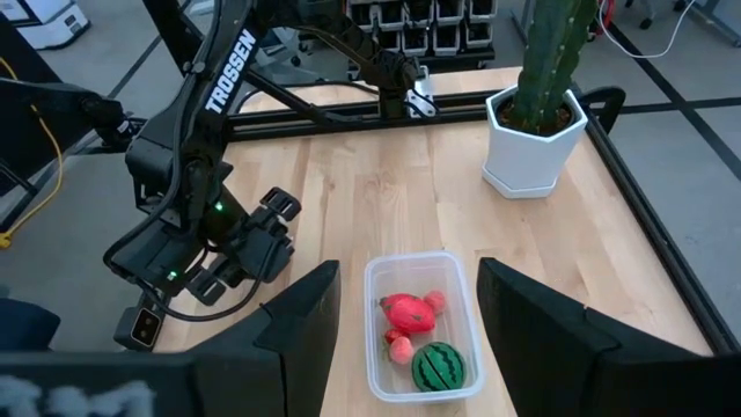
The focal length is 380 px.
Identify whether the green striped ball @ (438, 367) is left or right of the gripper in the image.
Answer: Right
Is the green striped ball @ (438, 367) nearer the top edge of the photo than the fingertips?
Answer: No
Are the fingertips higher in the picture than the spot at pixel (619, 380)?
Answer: Yes
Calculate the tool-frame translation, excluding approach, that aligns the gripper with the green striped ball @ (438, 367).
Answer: 0.061 meters right / 0.249 meters down
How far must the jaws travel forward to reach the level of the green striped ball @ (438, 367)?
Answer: Around 0.228 meters
